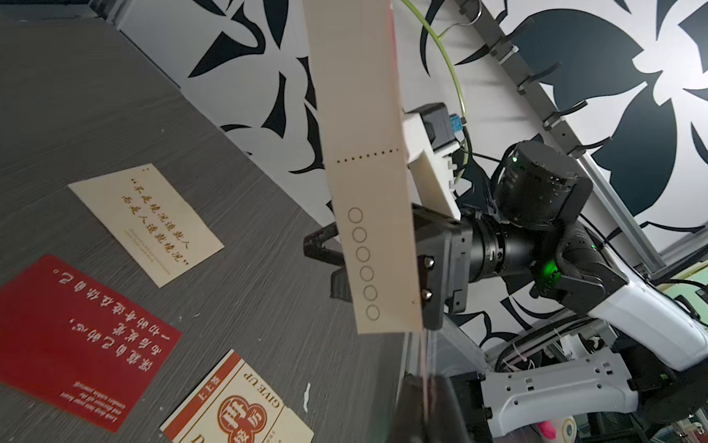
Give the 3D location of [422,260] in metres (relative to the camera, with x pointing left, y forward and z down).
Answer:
(-0.046, 0.231, 0.023)

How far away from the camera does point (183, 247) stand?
0.50m

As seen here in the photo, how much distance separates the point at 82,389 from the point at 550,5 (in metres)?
0.72

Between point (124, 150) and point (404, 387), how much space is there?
543 mm

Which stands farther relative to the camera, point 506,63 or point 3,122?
point 506,63

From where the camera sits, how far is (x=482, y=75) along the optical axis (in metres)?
0.58

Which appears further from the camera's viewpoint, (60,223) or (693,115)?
(693,115)

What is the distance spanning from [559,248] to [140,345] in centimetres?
42.2

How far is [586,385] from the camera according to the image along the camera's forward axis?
1.425 feet

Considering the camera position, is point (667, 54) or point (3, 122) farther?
point (667, 54)

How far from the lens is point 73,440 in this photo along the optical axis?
1.138 ft

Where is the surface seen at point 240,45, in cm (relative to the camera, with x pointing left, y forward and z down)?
(19.5, 66.2, -29.5)

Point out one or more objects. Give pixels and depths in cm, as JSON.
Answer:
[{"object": "plain cream postcard", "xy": [146, 223], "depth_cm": 48.9}]

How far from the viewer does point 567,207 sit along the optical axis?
0.899ft

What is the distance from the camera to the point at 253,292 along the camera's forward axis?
1.767 feet

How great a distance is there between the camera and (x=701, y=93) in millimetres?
494

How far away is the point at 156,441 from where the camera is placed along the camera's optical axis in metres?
0.38

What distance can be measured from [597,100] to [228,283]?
64.7cm
